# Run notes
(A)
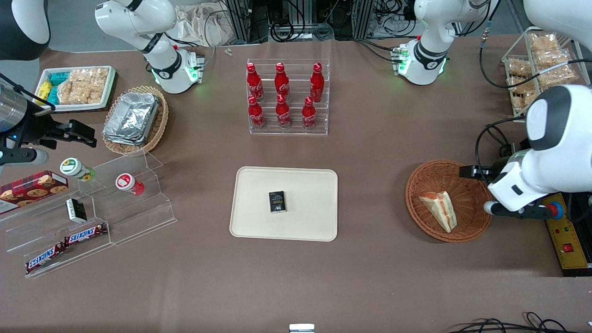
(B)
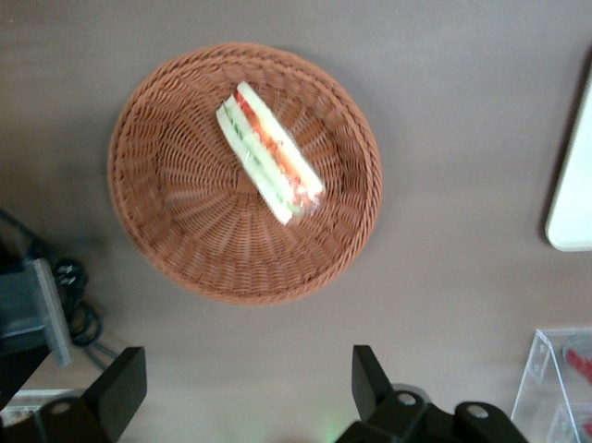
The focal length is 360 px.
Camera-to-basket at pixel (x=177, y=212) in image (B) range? approximately 0.445 m
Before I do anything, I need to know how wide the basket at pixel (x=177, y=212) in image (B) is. approximately 0.290 m
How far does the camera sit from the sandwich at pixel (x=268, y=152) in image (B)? approximately 0.335 m
